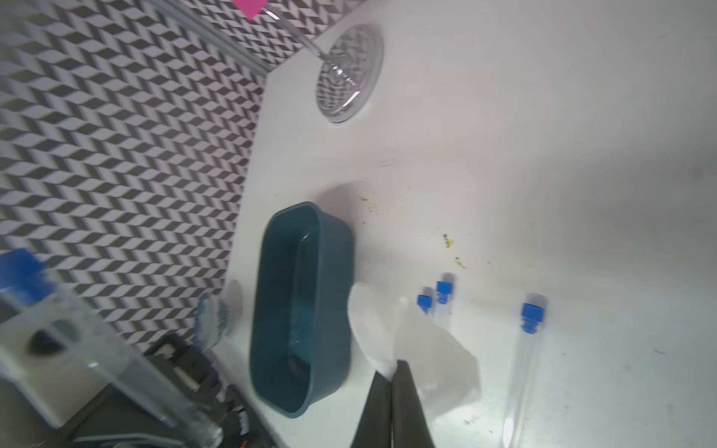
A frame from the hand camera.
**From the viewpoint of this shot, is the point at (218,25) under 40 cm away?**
no

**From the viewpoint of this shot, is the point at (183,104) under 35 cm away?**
no

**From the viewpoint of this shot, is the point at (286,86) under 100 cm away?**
yes

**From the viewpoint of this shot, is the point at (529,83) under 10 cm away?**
no

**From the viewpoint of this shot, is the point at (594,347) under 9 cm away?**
no

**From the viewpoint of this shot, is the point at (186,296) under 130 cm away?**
yes

